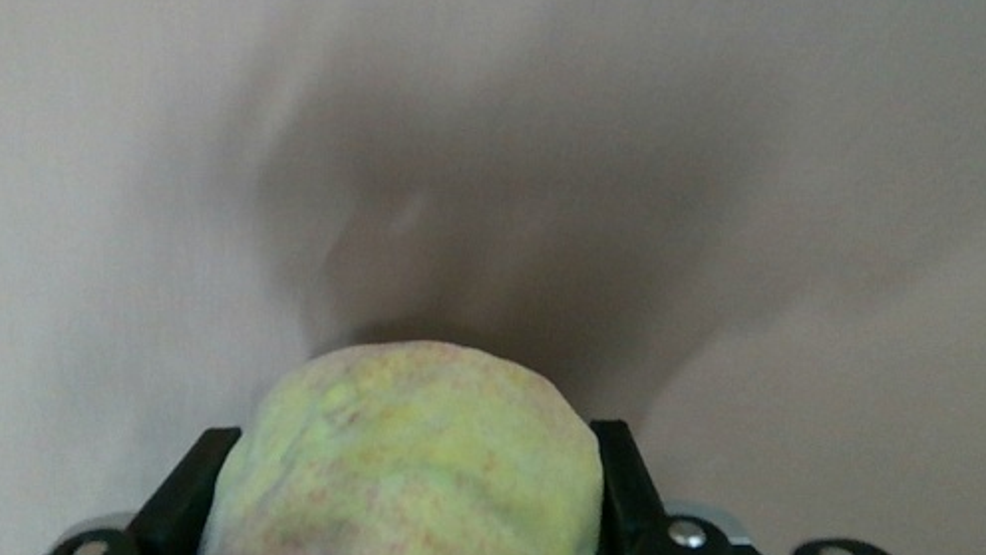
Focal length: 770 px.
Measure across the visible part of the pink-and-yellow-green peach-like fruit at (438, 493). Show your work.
Physical span ≈ 6.1 cm
Opposite edges: (217, 493), (599, 493)
Span in the image = 599 − 217 = 382 px
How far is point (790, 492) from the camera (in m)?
0.186
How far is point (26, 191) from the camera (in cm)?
17.2
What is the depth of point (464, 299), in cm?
17.3
